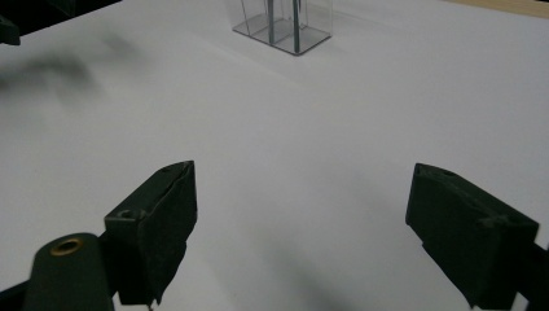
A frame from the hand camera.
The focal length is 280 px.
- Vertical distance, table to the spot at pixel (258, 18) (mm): 28
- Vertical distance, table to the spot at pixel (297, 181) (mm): 0
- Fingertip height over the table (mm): 70
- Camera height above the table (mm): 158
